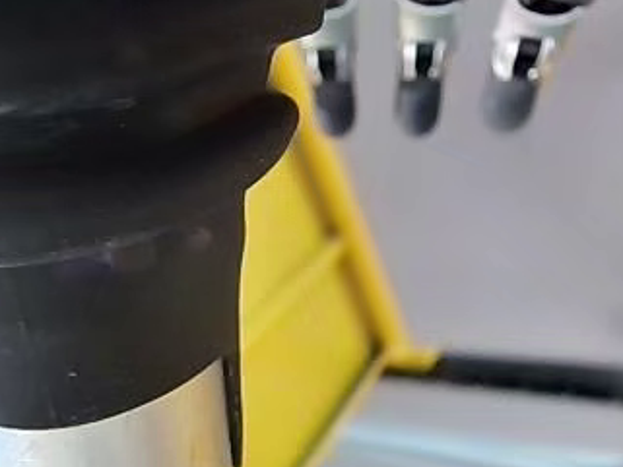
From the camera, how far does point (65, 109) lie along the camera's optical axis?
0.055 metres

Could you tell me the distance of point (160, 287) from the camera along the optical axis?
0.076m

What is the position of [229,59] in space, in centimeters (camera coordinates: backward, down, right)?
(-6.4, -1.9, -0.9)

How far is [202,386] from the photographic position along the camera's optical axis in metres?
0.086

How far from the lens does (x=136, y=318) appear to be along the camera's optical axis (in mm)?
76

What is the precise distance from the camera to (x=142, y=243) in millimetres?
72

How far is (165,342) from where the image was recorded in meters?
0.079

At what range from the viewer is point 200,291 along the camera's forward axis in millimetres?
79

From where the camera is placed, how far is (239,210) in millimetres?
86

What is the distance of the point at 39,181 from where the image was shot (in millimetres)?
59

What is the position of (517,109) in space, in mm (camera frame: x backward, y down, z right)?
(-179, -39, 65)

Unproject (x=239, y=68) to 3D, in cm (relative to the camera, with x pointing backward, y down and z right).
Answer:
(-6.8, -1.9, -0.8)
